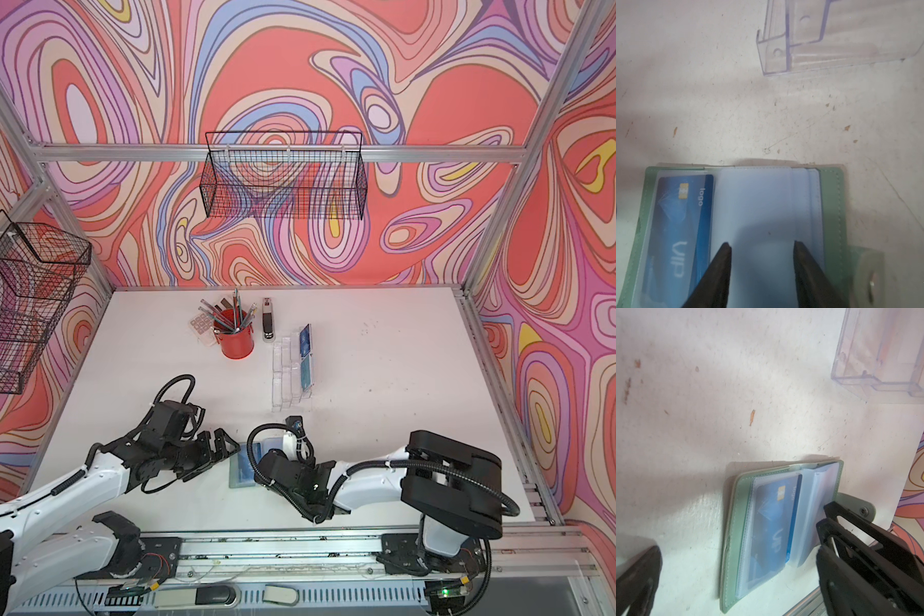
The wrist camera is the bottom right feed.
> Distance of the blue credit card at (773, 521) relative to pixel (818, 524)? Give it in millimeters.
57
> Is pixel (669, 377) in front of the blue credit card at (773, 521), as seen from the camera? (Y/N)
Y.
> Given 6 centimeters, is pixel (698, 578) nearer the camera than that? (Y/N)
N.
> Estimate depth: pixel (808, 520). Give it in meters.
0.188
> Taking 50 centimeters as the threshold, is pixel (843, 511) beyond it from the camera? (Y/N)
N.
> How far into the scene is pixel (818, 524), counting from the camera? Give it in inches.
7.4
